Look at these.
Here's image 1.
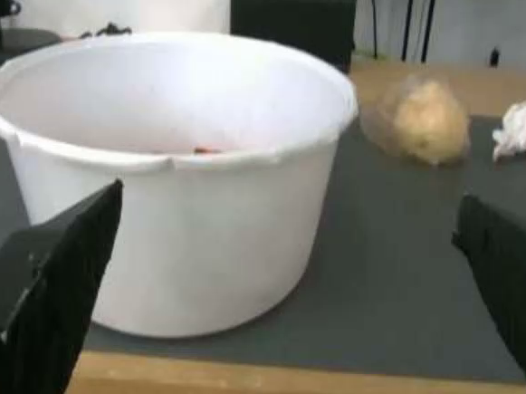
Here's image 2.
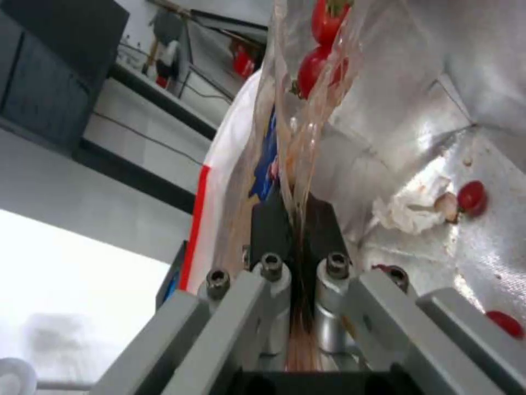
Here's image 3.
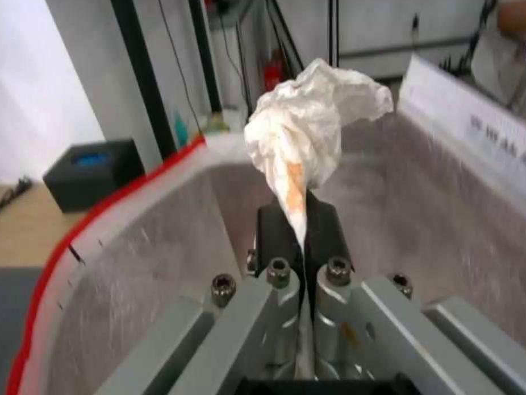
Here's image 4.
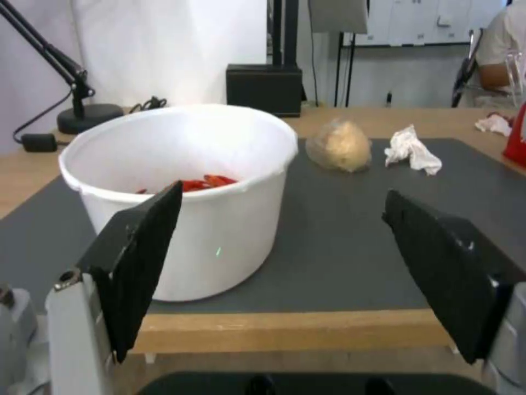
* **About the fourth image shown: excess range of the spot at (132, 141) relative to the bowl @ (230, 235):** 113mm
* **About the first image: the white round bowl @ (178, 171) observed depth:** 195mm
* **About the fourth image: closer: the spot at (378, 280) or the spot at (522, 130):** the spot at (378, 280)
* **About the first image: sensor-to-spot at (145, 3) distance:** 832mm
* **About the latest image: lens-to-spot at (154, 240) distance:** 100mm
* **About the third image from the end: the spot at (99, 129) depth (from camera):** 929mm
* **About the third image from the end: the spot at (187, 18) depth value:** 2404mm
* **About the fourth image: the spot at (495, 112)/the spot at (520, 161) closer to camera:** the spot at (520, 161)
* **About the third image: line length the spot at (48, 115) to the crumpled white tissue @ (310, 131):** 916mm
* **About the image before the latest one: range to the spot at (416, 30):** 2723mm
